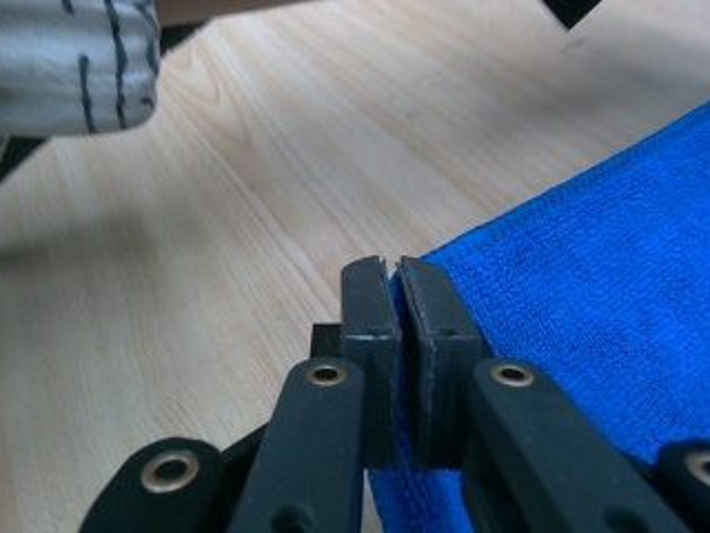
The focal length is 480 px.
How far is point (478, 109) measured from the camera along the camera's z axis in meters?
0.22

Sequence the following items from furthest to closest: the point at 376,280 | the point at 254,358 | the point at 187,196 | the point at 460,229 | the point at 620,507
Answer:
1. the point at 187,196
2. the point at 460,229
3. the point at 254,358
4. the point at 376,280
5. the point at 620,507

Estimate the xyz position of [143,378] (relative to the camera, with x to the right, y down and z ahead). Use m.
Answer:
(-0.067, 0.036, 0.152)

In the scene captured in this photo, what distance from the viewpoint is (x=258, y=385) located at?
5.83 inches

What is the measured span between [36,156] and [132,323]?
11.8 cm

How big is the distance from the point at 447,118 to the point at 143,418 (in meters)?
0.17

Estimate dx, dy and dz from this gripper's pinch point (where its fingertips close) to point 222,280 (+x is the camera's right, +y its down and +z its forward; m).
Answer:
(-0.055, -0.001, 0.060)

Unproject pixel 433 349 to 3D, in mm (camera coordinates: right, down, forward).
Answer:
(12, 13, 74)

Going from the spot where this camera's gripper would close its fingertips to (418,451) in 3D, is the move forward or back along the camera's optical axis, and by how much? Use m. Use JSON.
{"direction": "back", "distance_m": 0.034}

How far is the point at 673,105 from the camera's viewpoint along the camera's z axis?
21.4cm

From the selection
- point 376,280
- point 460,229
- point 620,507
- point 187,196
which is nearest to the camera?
point 620,507

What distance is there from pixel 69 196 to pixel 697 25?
1.046 ft

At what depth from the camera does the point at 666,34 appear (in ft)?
0.81

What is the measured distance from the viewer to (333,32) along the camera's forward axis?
27.2cm

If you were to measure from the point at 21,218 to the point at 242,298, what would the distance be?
4.36 inches

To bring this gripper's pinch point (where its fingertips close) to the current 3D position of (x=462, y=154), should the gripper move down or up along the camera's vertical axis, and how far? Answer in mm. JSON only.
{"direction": "up", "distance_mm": 54}

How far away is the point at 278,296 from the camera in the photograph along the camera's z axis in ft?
0.55

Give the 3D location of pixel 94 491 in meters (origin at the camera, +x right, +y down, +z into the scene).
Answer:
(-0.073, 0.063, 0.132)

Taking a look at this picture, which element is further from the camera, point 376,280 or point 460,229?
point 460,229

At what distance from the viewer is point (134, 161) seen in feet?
0.71

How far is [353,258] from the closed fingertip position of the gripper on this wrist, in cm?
6.3

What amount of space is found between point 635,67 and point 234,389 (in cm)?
23.4

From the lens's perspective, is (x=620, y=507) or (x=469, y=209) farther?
(x=469, y=209)

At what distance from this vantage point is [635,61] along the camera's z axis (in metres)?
0.24

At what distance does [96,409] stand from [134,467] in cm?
10.9

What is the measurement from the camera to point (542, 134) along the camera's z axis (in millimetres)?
209

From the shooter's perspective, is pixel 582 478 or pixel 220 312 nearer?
pixel 582 478
